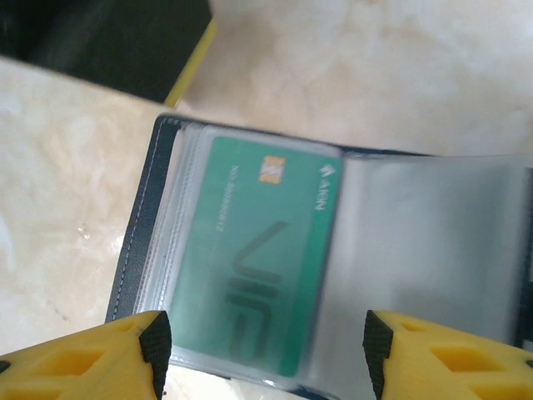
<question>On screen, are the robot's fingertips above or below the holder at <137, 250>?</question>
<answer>below</answer>
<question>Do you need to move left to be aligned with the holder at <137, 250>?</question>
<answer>yes</answer>
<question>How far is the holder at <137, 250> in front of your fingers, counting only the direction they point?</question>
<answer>roughly 4.7cm</answer>
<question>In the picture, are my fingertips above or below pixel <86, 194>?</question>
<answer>below</answer>
